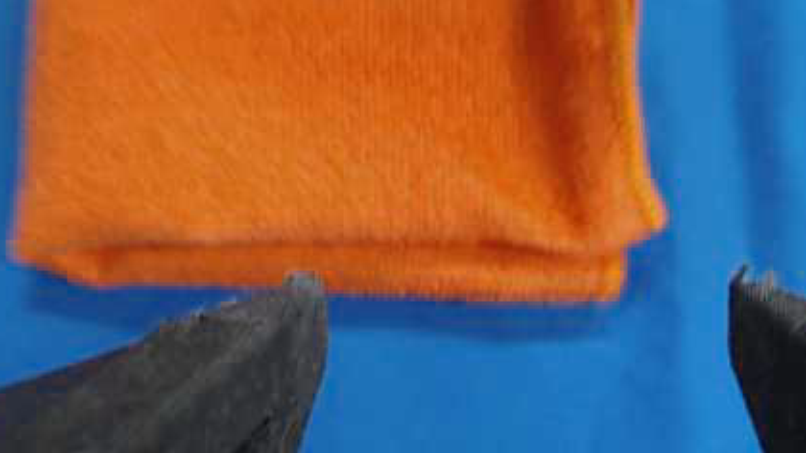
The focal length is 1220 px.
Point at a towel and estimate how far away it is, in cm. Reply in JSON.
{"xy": [332, 35], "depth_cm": 29.4}
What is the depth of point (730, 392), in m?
0.287
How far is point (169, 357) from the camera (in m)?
0.111
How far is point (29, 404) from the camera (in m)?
0.096
